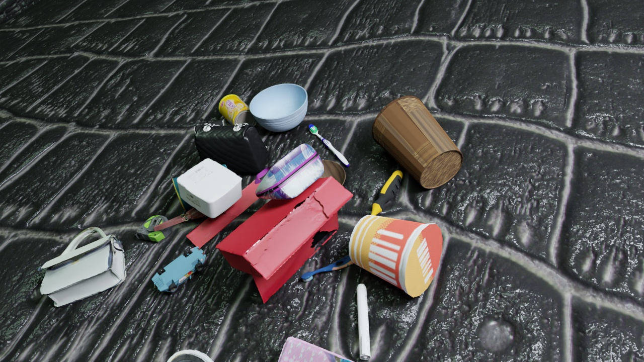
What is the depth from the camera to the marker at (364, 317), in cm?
76.2
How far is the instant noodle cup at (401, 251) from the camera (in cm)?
79.4
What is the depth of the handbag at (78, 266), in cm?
96.1
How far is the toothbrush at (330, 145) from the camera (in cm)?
110.0
